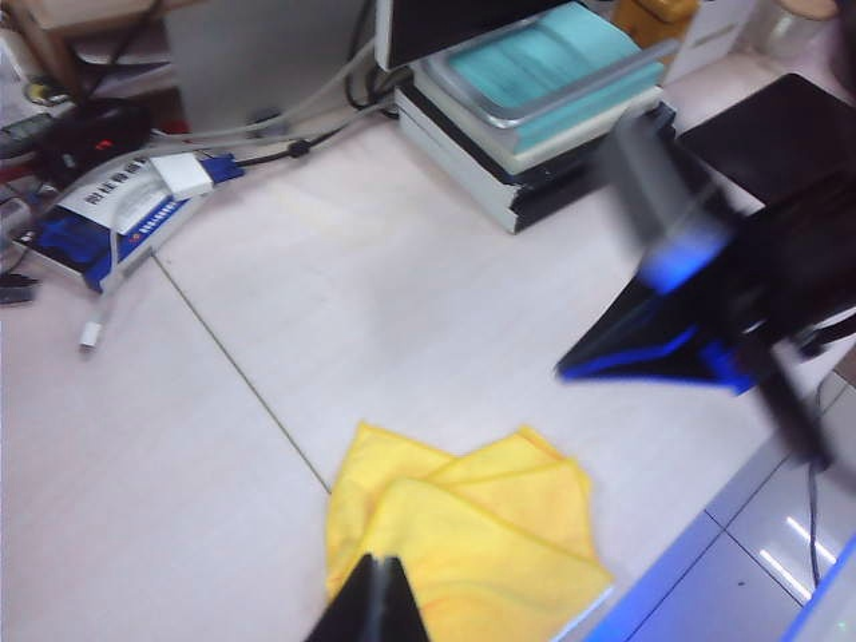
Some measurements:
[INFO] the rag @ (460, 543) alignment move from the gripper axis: 2 cm right, 29 cm down.
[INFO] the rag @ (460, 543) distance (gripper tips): 39 cm.
